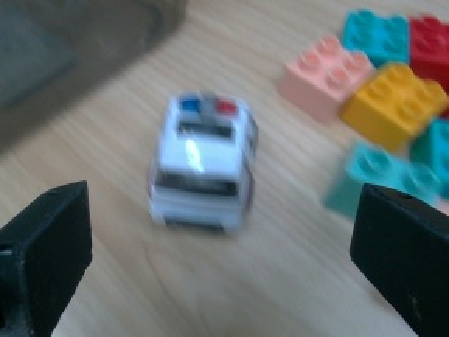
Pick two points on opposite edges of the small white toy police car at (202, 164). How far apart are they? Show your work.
Real span ≈ 5.1 cm
Edges: (194, 224), (213, 95)
Span in pixels = √((213 - 194)² + (224 - 95)²) = 130 px
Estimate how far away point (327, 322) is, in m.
0.13
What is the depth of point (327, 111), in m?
0.16
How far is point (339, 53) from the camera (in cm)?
16.8
